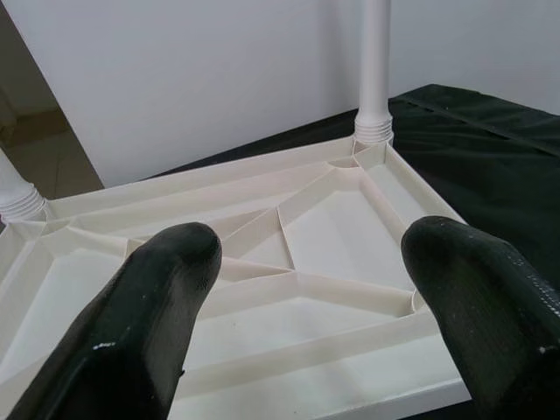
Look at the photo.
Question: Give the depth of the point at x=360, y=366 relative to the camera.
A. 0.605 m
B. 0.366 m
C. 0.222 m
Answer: C.

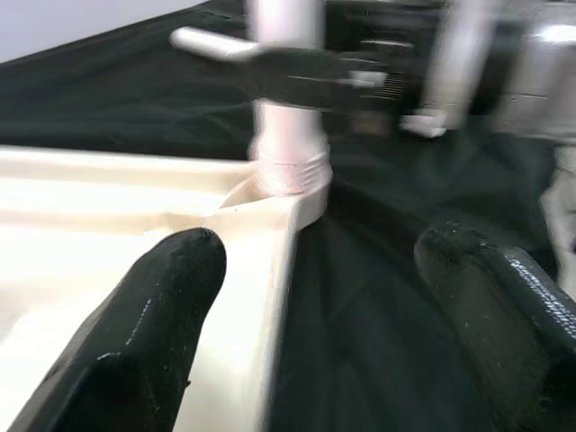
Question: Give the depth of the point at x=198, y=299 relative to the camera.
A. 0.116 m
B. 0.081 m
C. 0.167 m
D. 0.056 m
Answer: B.

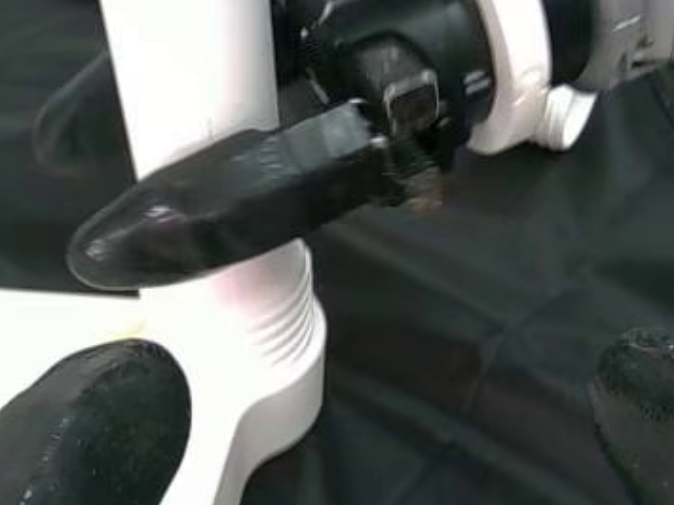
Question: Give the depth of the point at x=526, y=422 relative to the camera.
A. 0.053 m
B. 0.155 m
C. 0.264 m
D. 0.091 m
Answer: C.

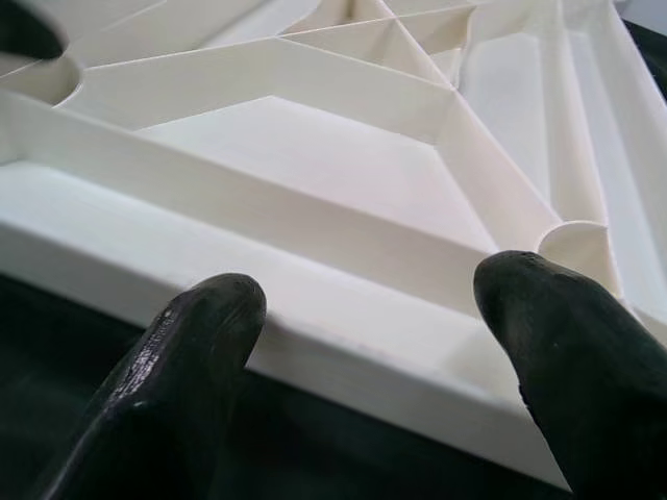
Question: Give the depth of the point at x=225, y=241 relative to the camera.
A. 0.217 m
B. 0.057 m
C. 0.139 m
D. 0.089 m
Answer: C.

